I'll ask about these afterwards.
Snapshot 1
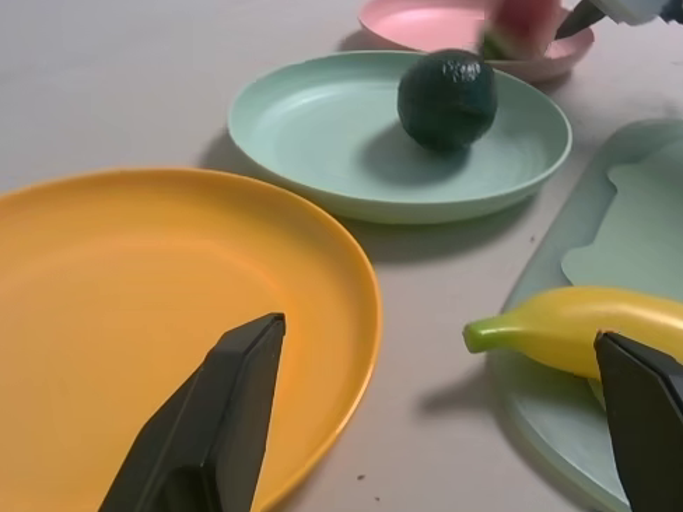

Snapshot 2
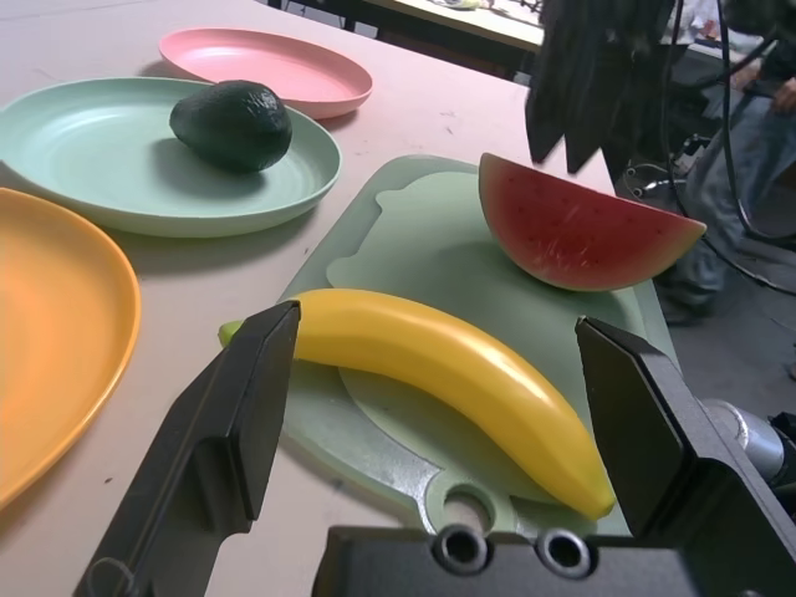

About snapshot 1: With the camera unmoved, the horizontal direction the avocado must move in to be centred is left.
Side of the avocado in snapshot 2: left.
